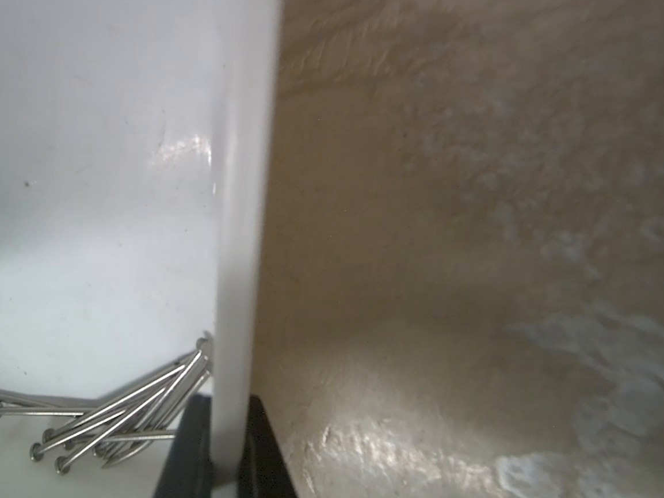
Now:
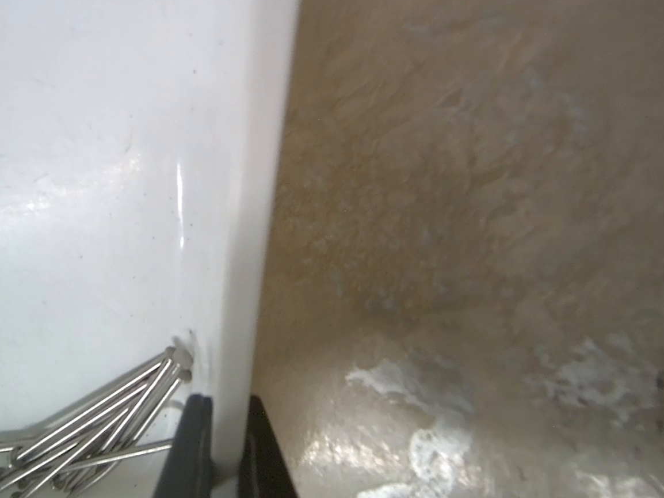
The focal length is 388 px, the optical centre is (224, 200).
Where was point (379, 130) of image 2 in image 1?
[592, 48]
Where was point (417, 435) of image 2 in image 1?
[589, 402]
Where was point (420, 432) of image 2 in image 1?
[593, 398]
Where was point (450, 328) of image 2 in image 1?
[656, 284]
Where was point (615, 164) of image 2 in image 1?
out of view
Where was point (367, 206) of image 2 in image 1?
[561, 137]
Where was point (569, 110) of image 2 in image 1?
out of view
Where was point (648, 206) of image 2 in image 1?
out of view
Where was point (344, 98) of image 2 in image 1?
[549, 9]
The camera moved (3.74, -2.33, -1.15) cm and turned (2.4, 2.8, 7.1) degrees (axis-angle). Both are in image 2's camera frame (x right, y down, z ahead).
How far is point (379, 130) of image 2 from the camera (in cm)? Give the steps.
In image 1: (592, 48)
Lens distortion: small, but non-square pixels can throw off triangulation
Estimated depth ≈ 11.6 cm
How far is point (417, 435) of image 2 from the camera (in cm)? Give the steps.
In image 1: (589, 402)
Lens distortion: small, but non-square pixels can throw off triangulation
Estimated depth ≈ 11.3 cm
